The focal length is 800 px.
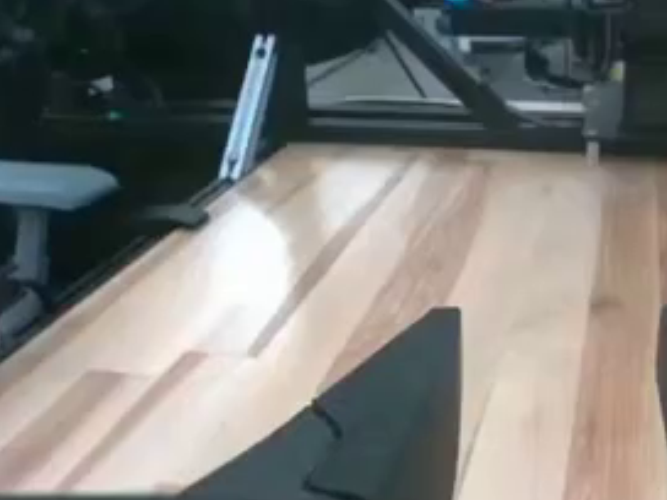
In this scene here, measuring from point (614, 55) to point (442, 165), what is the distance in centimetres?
18.2

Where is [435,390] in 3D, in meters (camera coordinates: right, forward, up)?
(0.011, 0.082, -0.014)

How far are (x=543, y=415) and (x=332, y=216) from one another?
29.1 centimetres

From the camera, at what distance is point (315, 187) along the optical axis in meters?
0.691

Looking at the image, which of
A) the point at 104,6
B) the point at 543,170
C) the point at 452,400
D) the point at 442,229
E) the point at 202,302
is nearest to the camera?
the point at 452,400

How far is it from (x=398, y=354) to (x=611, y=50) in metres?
0.642

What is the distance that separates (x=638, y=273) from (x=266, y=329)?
0.238 m

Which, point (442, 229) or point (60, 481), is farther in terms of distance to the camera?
point (442, 229)

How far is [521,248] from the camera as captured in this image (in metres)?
0.544

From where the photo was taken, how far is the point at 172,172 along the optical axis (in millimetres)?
854

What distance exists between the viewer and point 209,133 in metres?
0.834

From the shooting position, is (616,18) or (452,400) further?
(616,18)

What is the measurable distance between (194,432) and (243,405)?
0.028 metres

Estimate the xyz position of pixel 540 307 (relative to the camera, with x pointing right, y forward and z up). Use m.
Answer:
(0.126, 0.473, -0.035)

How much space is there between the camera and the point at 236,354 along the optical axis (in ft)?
1.528

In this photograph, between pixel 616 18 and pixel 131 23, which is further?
pixel 131 23

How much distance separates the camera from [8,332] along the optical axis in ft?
1.674

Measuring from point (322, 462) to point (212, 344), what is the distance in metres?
0.417

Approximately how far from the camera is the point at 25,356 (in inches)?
19.36

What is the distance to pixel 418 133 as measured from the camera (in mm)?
765

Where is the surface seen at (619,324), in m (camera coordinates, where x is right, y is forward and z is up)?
(0.165, 0.443, -0.044)

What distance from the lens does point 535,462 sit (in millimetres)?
353

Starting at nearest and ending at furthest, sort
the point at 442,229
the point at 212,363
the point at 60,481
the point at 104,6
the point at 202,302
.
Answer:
1. the point at 60,481
2. the point at 212,363
3. the point at 202,302
4. the point at 442,229
5. the point at 104,6
